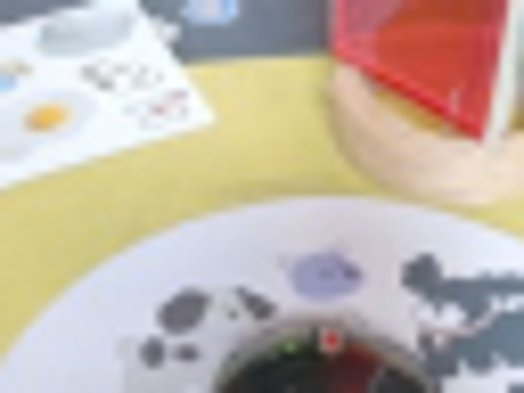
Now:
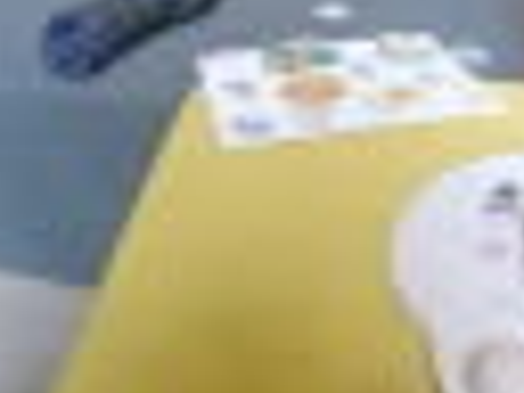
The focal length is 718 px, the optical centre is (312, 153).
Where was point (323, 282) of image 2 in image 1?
out of view
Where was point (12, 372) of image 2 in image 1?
out of view
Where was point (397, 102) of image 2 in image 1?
[37, 133]
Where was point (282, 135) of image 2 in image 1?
out of view
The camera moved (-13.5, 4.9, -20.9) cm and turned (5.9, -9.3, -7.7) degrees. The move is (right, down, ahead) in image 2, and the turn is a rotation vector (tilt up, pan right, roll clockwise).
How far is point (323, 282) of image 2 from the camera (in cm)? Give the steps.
In image 1: out of view, so can't triangulate
Depth ≈ 38.2 cm
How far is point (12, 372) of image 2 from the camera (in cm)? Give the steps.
In image 1: out of view, so can't triangulate
Depth ≈ 81.9 cm
